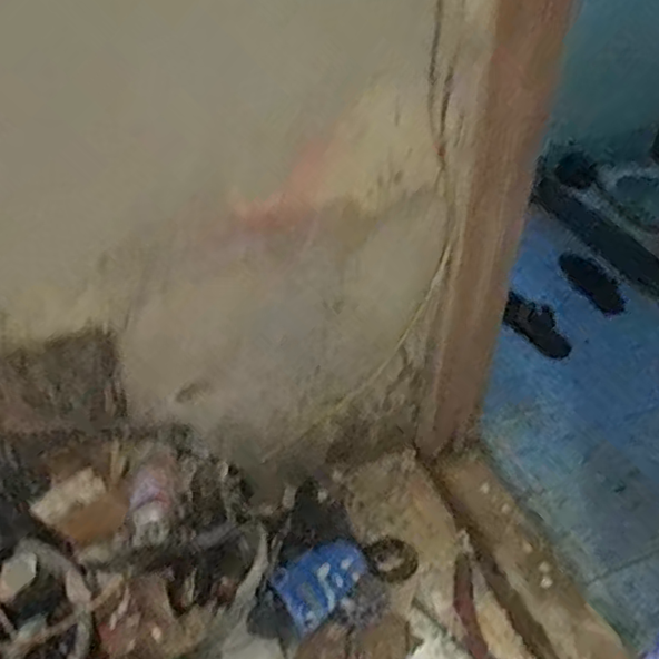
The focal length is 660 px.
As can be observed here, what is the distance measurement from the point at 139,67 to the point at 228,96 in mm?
114

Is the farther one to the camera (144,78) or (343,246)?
(343,246)

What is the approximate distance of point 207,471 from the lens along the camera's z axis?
110.1 centimetres

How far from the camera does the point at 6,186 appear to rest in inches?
29.95

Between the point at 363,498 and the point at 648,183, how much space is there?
5.085 ft

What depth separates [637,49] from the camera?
2100 mm

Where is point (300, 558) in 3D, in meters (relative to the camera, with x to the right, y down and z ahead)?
(-0.052, 0.405, 1.165)

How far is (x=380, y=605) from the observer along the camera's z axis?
1.11m

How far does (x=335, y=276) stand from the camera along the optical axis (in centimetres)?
108.8

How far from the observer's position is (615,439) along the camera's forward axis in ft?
4.60

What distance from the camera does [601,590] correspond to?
118.0 cm

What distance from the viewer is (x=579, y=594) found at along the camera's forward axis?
1.12 metres

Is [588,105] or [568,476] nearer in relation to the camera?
[568,476]

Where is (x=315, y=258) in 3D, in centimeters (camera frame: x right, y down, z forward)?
(-2.2, -11.3, 104.8)

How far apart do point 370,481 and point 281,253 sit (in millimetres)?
569

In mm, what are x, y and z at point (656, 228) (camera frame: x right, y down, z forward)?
(1071, -330, 2109)

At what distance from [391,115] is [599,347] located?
1.10m

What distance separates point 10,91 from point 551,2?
659mm

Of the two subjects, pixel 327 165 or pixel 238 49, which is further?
pixel 327 165

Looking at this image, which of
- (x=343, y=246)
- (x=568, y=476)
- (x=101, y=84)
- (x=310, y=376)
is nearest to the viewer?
(x=101, y=84)

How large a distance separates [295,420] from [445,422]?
323 mm

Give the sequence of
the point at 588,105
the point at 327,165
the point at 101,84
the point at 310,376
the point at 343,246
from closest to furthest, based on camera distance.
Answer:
1. the point at 101,84
2. the point at 327,165
3. the point at 343,246
4. the point at 310,376
5. the point at 588,105

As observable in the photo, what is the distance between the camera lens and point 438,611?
1177 mm
